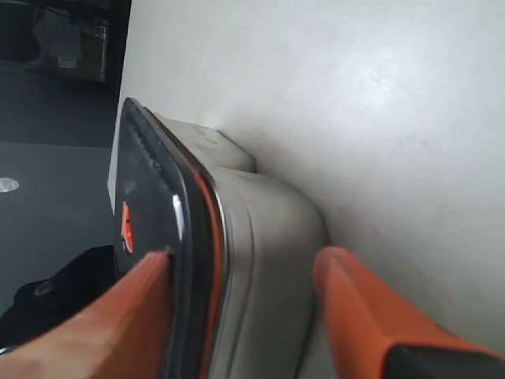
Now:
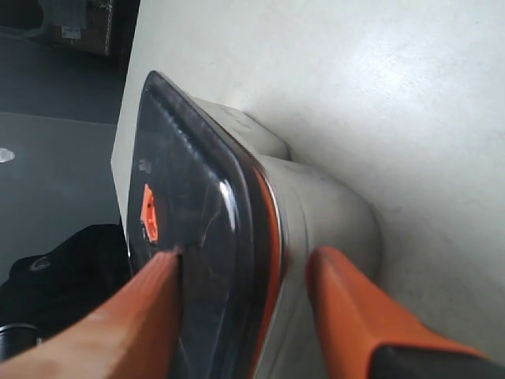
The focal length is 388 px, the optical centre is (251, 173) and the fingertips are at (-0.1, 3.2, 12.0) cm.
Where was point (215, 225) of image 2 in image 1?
[169, 234]
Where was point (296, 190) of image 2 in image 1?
[244, 197]
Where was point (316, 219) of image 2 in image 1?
[262, 222]
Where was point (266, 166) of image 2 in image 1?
[217, 177]
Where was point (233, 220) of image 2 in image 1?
[182, 227]
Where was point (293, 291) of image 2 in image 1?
[242, 288]
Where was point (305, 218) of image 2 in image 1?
[251, 221]
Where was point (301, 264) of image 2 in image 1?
[248, 263]
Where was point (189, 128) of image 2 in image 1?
[151, 147]
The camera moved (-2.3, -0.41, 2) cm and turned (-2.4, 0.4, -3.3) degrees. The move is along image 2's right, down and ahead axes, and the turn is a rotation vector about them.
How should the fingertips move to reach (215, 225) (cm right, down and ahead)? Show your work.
Match in image 1: (169, 234)
Lens distortion: small
Corrected for the turn = (169, 234) rotated by (2.4, -0.4, 3.3) degrees = (164, 213)
Disparity in x = 164 - 215 = -51 px
Pixels from centre = 164 - 251 = -87 px
Depth = (focal length × move right - pixels from centre × move ahead) / disparity = (388 × (-2.3) - (-87) × 2) / (-51) = (-892.4 - (-174)) / (-51) = -718.4 / (-51) = 14.1 cm
Right of the camera = (x - centre x) × depth / focal length = (215 - 251) × 14.1 / 388 = -1.3 cm
Down from the camera = (y - centre y) × depth / focal length = (225 - 173) × 14.1 / 388 = 1.9 cm
Offset = (right, down, depth) - fingertips = (-1.3, 1.9, 14.1) - (-0.1, 3.2, 12.0) = (-1.2, -1.3, 2.1) cm
Between the fingers? no
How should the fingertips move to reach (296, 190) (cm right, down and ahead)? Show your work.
Match in image 1: (244, 197)
Lens distortion: small
Corrected for the turn = (244, 197) rotated by (2.4, -0.4, 3.3) degrees = (240, 180)
Disparity in x = 240 - 296 = -56 px
Pixels from centre = 240 - 251 = -11 px
Depth = (focal length × move right - pixels from centre × move ahead) / disparity = (388 × (-2.3) - (-11) × 2) / (-56) = (-892.4 - (-22)) / (-56) = -870.4 / (-56) = 15.5 cm
Right of the camera = (x - centre x) × depth / focal length = (296 - 251) × 15.5 / 388 = 1.8 cm
Down from the camera = (y - centre y) × depth / focal length = (190 - 173) × 15.5 / 388 = 0.7 cm
Offset = (right, down, depth) - fingertips = (1.8, 0.7, 15.5) - (-0.1, 3.2, 12.0) = (1.9, -2.5, 3.5) cm
Between the fingers? no
